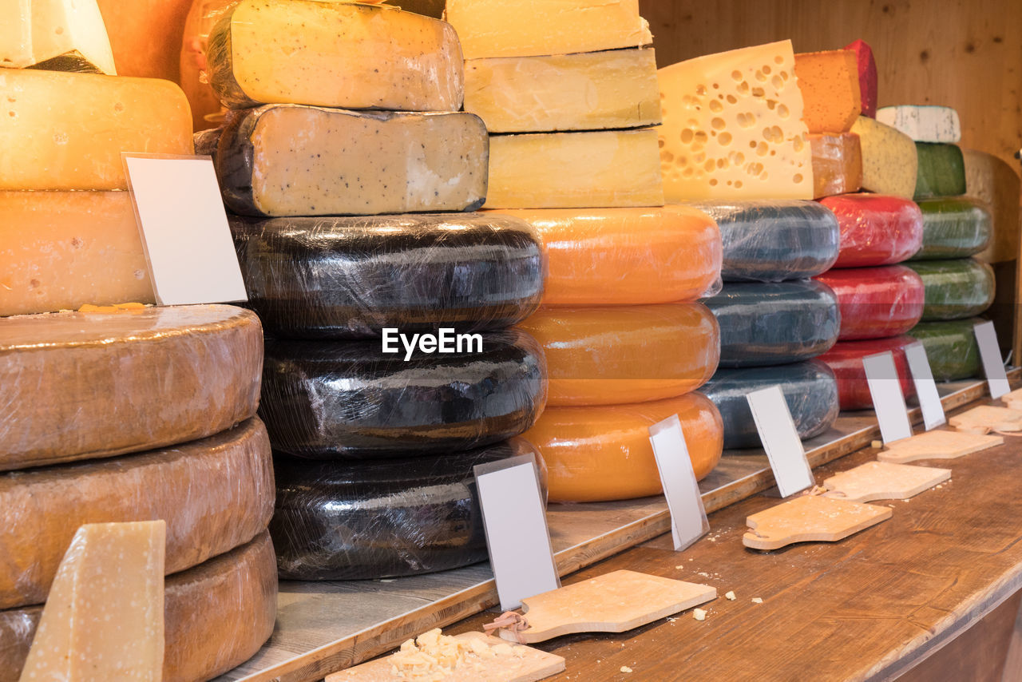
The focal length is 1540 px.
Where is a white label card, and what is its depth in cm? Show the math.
Pixel: (516, 529)
Edges: (506, 459), (526, 598)
Size in the image = sqrt((526 - 506)^2 + (598 - 459)^2) = 140 px
Physical size ≈ 15.6 cm
Depth = focal length * physical size / size in the image = 1540 * 15.6 / 140 = 171.6 cm
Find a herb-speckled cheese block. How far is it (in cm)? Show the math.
Pixel: (350, 161)
Edges: (215, 161), (485, 161)
Size in the image = 485 - 215 = 270 px
Physical size ≈ 30.4 cm
Depth = focal length * physical size / size in the image = 1540 * 30.4 / 270 = 173.4 cm
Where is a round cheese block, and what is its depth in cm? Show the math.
Pixel: (390, 274)
Edges: (243, 274), (543, 271)
Size in the image = sqrt((543 - 243)^2 + (274 - 271)^2) = 300 px
Physical size ≈ 32.8 cm
Depth = focal length * physical size / size in the image = 1540 * 32.8 / 300 = 168.4 cm
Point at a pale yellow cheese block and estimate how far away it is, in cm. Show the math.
Pixel: (565, 91)
Edges: (465, 95), (657, 89)
Size in the image = sqrt((657 - 465)^2 + (95 - 89)^2) = 192 px
Physical size ≈ 25.7 cm
Depth = focal length * physical size / size in the image = 1540 * 25.7 / 192 = 206.1 cm
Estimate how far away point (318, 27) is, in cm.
171.2
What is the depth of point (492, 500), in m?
1.69
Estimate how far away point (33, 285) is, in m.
1.50
